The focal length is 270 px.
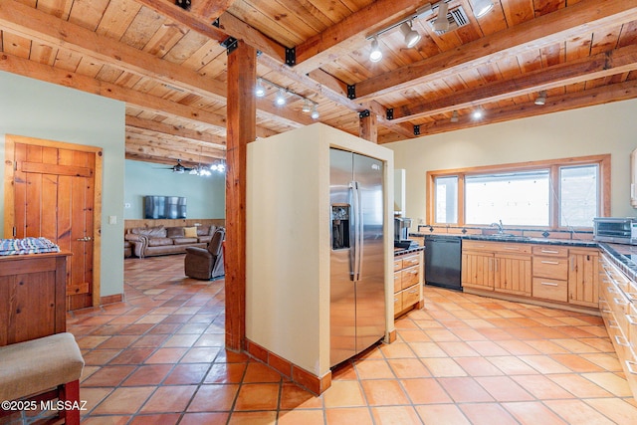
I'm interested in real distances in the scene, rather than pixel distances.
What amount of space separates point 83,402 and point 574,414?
3062mm

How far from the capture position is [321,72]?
10.5ft

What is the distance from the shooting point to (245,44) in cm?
244

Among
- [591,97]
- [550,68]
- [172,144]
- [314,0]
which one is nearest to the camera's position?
[314,0]

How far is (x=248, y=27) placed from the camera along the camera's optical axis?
2400 mm

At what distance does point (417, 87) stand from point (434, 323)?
2.98 metres

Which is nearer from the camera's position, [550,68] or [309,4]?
[309,4]

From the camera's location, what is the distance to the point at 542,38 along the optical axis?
2.28m

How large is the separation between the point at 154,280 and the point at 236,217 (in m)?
3.57

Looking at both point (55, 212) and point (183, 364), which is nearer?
point (183, 364)

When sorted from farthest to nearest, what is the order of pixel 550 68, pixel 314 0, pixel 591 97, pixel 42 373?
pixel 591 97, pixel 550 68, pixel 314 0, pixel 42 373

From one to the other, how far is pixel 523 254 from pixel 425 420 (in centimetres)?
304

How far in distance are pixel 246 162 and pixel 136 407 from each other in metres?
1.89

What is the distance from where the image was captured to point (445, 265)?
444cm

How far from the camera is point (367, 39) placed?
2.36m

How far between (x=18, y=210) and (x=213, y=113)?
2.76m

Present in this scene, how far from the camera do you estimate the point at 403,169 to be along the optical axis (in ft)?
16.8

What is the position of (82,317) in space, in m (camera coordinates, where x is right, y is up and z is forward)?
(-2.71, -1.20, 3.13)

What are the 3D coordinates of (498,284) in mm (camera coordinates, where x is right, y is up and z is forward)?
(2556, -1019, 3879)

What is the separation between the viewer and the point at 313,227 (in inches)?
75.0

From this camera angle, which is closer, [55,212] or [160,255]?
[55,212]

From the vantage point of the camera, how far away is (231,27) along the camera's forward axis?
7.48 ft

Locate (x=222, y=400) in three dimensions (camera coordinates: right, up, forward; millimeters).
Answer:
(-628, -1230, 1782)
